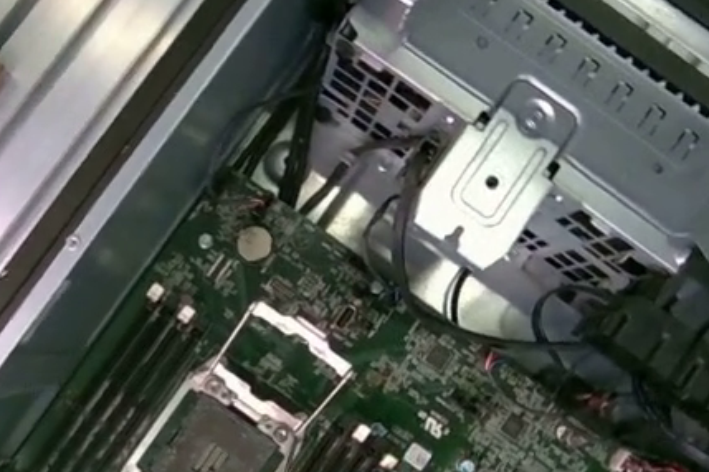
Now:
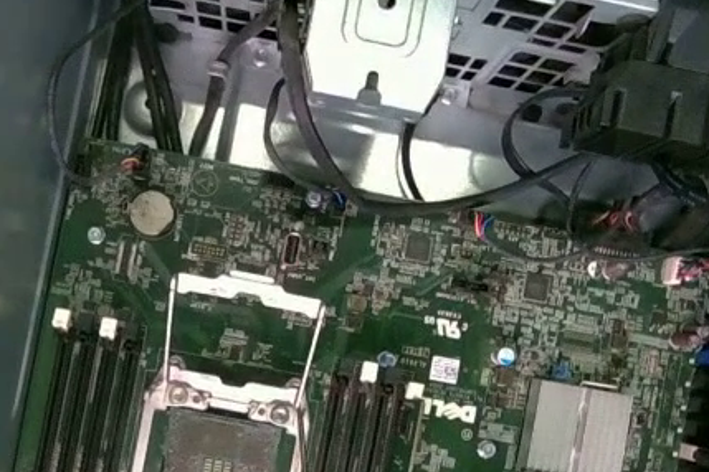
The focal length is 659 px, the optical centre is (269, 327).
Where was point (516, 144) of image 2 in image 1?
[544, 313]
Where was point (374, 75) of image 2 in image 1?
[460, 229]
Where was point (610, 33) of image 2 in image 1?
[641, 270]
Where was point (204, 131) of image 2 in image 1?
[317, 198]
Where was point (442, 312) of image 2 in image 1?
[434, 413]
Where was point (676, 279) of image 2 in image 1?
[620, 468]
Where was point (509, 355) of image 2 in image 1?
[470, 468]
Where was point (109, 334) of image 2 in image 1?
[185, 319]
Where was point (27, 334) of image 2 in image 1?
[123, 291]
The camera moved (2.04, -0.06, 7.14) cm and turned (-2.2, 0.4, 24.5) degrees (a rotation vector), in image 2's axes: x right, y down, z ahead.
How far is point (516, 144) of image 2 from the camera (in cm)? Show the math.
Match in image 1: (544, 313)
Lens distortion: small
Without the rotation = (544, 313) rotated by (2.2, -0.4, -24.5) degrees = (504, 176)
Disparity in y = 176 - 144 = 32 px
Pixels from centre = 176 - 327 = -151 px
Depth = (focal length * move down - pixels from centre * move ahead) / disparity = (659 * (-0.06) - (-151) * 7.14) / 32 = (-39.54 - (-1078.14)) / 32 = 1038.6 / 32 = 32.5 cm
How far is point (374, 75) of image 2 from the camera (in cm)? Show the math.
Match in image 1: (460, 229)
Lens distortion: small
Without the rotation = (460, 229) rotated by (2.2, -0.4, -24.5) degrees = (393, 134)
Disparity in y = 134 - 75 = 59 px
Pixels from centre = 134 - 327 = -193 px
Depth = (focal length * move down - pixels from centre * move ahead) / disparity = (659 * (-0.06) - (-193) * 7.14) / 59 = (-39.54 - (-1378.02)) / 59 = 1338.48 / 59 = 22.7 cm
